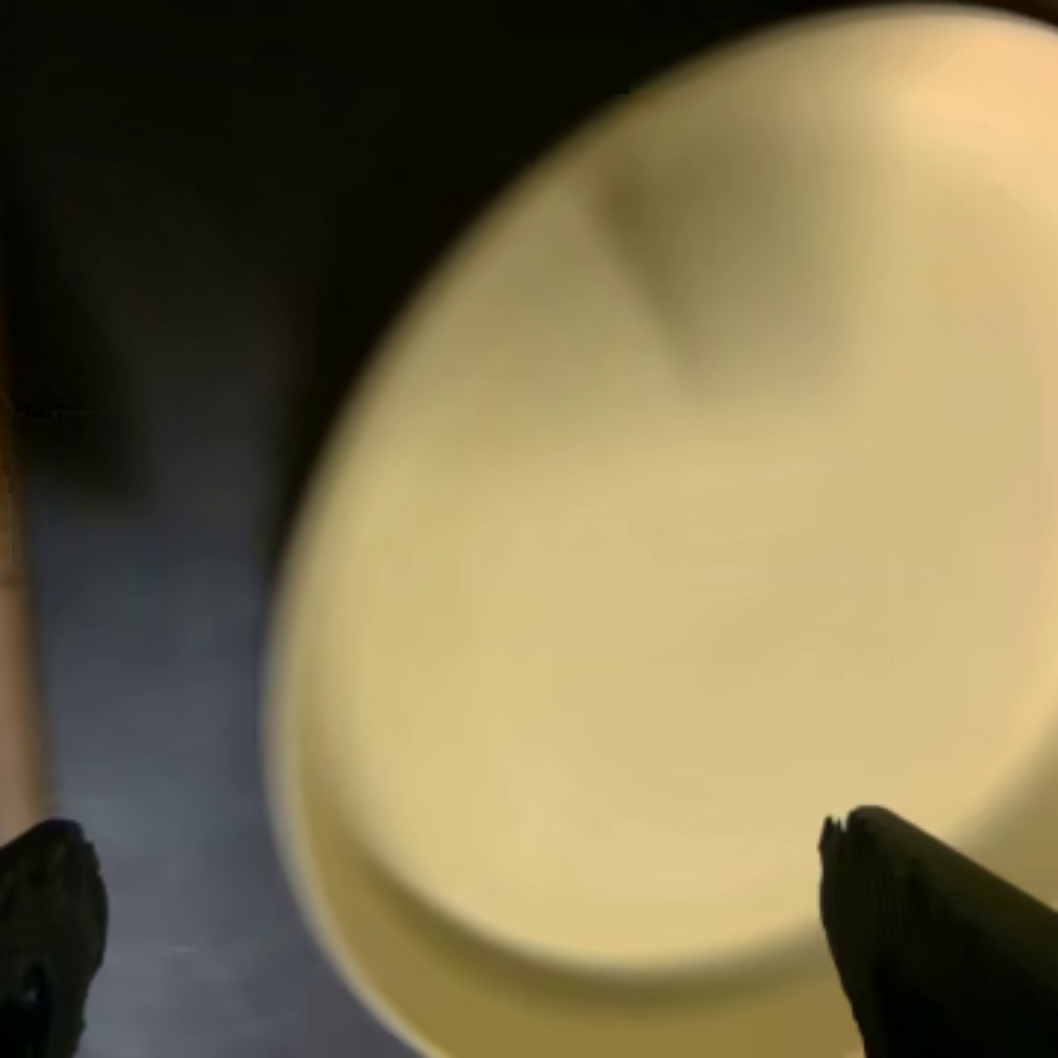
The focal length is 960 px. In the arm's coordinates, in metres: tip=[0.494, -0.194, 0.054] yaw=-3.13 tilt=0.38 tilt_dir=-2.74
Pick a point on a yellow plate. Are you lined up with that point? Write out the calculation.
Yellow plate: pixel (783, 533)
Where the gripper would land: (318, 650)
Error right in the image ≈ 0.080 m
Error up in the image ≈ 0.012 m
Image right, in the arm's axes = (cos(yaw), sin(yaw)) = (cos(-3.13), sin(-3.13)) = (-1.000, -0.012)
Image up, in the arm's axes = (-sin(yaw), cos(yaw)) = (0.012, -1.000)
Move = error right × image right + error up × image up = 0.080 × (-1.000, -0.012) + 0.012 × (0.012, -1.000) = (-0.080, -0.013) m
New position = tip + move = (0.494, -0.194) + (-0.080, -0.013) = (0.414, -0.207) m
Length of the move = √((-0.080)² + (-0.013)²) = 0.081 m
Lined up (within 0.02 m)? 0.081 ≥ 0.02, so no
